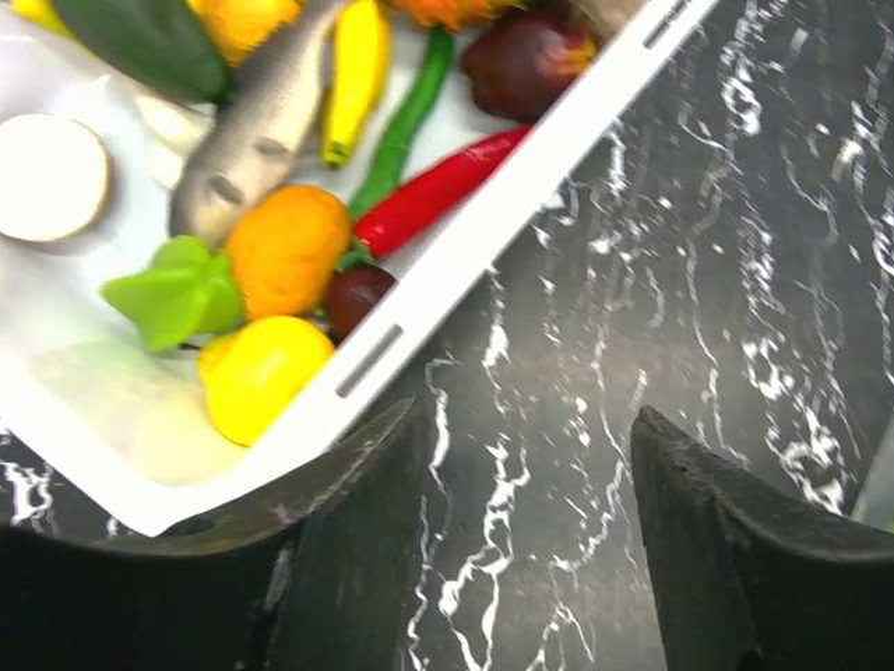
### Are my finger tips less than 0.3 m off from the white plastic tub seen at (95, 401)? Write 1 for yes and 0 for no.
1

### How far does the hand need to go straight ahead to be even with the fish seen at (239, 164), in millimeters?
214 mm forward.

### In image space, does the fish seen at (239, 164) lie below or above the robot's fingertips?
Above.

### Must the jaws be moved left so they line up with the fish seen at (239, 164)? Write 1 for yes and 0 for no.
1

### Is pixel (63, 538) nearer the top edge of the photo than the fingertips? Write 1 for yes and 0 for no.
0.

